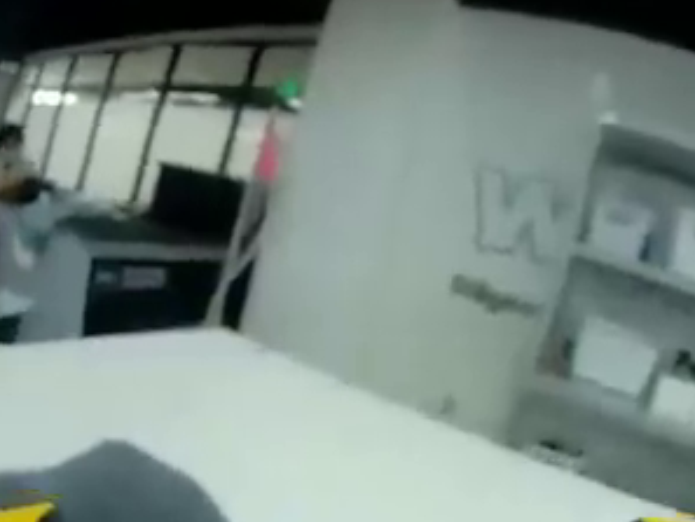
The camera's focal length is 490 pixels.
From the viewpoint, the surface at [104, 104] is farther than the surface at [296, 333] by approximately 174 centimetres.
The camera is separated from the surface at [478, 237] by 260 centimetres.
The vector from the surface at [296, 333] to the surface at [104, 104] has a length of 360 centimetres.
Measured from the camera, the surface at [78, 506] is 33 centimetres away.
